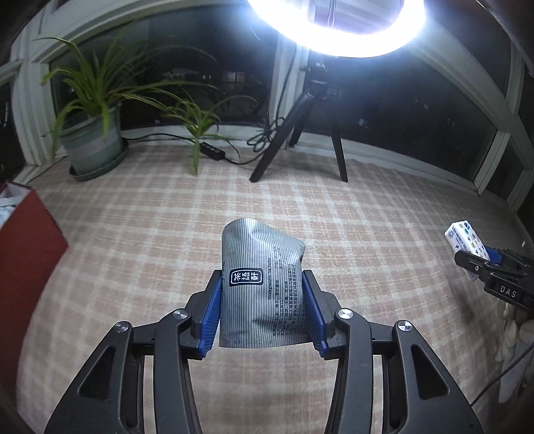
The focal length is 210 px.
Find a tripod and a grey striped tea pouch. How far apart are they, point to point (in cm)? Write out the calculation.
Tripod: at (316, 94), depth ≈ 24.0 cm
Grey striped tea pouch: at (262, 305), depth ≈ 9.1 cm
Gap across the image ≈ 23.0 cm
Depth gap = 24.0 - 9.1 = 14.9 cm
Total distance = √(gap across the image² + depth gap²) = √(23.0² + 14.9²) = 27.4 cm
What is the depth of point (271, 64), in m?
0.315
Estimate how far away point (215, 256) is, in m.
0.210
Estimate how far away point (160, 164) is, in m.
0.326
